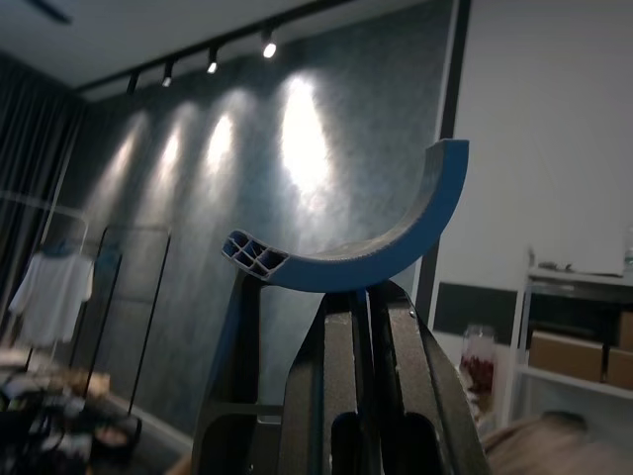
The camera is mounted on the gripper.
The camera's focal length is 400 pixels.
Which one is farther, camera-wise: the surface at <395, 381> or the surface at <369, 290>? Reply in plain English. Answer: In this photo, of the surface at <395, 381> and the surface at <369, 290>, the more distant one is the surface at <369, 290>.
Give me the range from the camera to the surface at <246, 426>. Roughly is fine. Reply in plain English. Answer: The camera depth at the surface at <246, 426> is 0.12 m.
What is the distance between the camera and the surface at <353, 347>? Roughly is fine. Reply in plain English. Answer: The depth of the surface at <353, 347> is 0.07 m.
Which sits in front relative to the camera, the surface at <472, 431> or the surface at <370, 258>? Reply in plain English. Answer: Of the surface at <472, 431> and the surface at <370, 258>, the camera is closer to the surface at <472, 431>.
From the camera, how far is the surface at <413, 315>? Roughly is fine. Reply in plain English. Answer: In camera coordinates, the surface at <413, 315> has a depth of 0.08 m.
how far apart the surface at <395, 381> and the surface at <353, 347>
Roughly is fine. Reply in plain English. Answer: Straight-line distance, the surface at <395, 381> to the surface at <353, 347>: 0.01 m.
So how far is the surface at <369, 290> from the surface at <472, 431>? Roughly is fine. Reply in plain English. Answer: A straight line from the surface at <369, 290> to the surface at <472, 431> would be 0.04 m long.
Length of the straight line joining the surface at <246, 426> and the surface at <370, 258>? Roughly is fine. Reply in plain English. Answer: Between the surface at <246, 426> and the surface at <370, 258>, the distance is 0.07 m.
